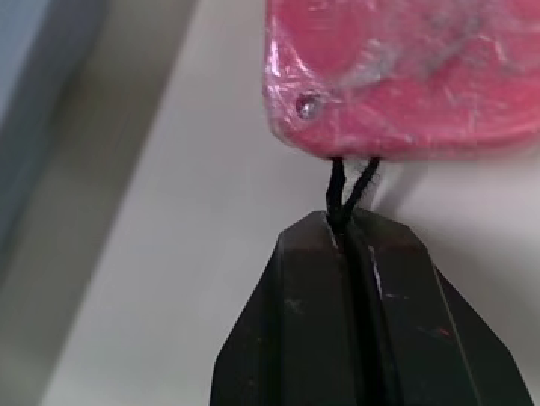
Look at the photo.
How far off is the point at (6,172) from whoever took this picture? Answer in centimeters.

Roughly 10.6 cm from the viewpoint.

I'd like the distance from the camera to the point at (358,116). Answer in centimeters.

Close to 8.6 cm.

From this vantage point, how far off is the point at (490,260)? Answer in centimeters.

About 9.5 cm.

So how far away from us is the point at (216,77) in this picture? Answer in centimeters.

The camera is 11.0 cm from the point at (216,77).

From this vantage point, how far off is the point at (258,162)? Answer in centimeters.

Depth: 10.6 cm.

how far is the point at (490,260) from the point at (258,162) in real life
Answer in centimeters.

The distance is about 4.3 cm.

